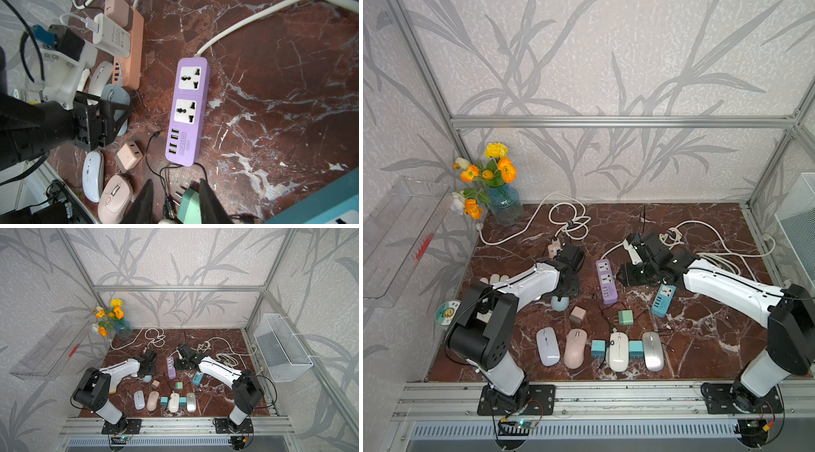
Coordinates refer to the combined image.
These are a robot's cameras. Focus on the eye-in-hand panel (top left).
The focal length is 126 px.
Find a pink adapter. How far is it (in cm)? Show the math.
Location: (128, 154)
Endpoints: (121, 147), (133, 166)
Apparent size = √((133 − 121)² + (166 − 147)²) = 22 px
Physical size ≈ 4.4 cm
Depth = focal length × physical size / apparent size = 126 × 4.4 / 22 = 25.2 cm
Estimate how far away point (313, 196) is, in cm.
15.4
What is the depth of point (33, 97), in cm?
36.2
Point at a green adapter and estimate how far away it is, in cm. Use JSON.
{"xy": [189, 205], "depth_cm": 19.0}
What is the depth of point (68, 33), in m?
0.149
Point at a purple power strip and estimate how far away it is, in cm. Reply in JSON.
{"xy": [186, 116], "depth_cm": 19.8}
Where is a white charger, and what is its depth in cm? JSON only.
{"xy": [111, 37], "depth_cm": 21.9}
